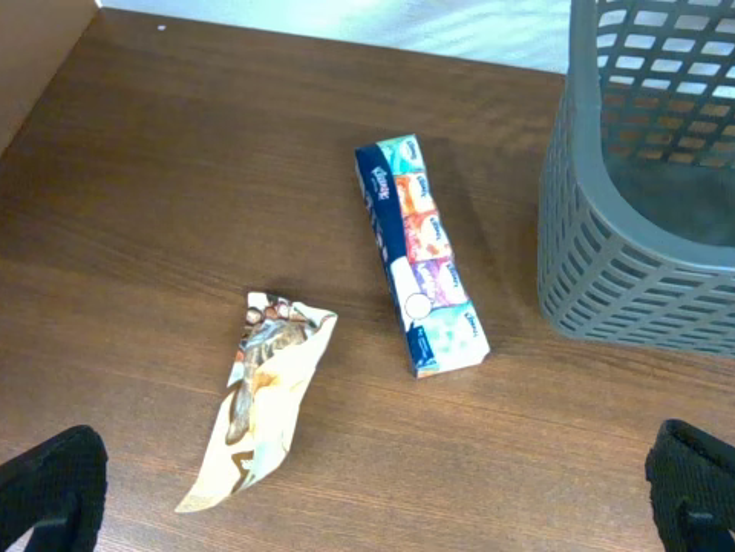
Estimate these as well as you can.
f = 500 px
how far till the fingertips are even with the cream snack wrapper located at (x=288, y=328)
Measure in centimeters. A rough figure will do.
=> 34 centimeters or so.
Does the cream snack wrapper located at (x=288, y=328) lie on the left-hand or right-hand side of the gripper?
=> Going by the photo, left.
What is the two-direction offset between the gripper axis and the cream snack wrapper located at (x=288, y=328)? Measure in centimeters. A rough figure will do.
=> Move the gripper 11 centimeters left and 18 centimeters down.
